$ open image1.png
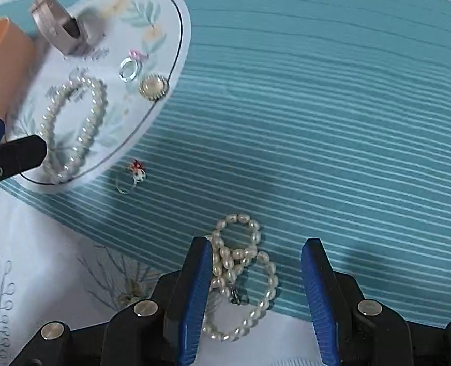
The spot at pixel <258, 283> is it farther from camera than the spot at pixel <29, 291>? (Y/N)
N
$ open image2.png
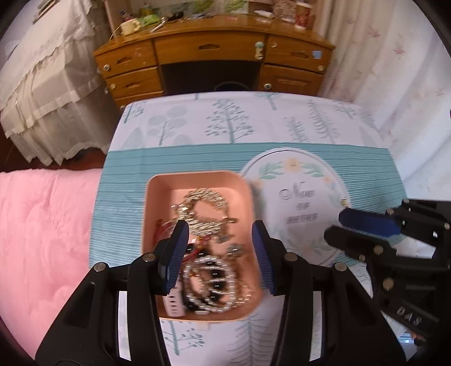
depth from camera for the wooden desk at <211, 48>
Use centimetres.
59.7 cm
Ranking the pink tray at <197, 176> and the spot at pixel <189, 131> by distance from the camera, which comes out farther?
the spot at pixel <189, 131>
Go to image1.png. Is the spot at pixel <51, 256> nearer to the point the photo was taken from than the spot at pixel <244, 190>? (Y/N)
N
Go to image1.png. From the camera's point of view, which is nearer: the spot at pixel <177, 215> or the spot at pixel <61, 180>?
the spot at pixel <177, 215>
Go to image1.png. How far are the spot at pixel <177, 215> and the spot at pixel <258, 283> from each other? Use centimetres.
6.0 cm
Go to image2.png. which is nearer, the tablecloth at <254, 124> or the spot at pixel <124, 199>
the spot at pixel <124, 199>
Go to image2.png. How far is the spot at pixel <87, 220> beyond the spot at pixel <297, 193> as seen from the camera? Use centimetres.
10.0 cm
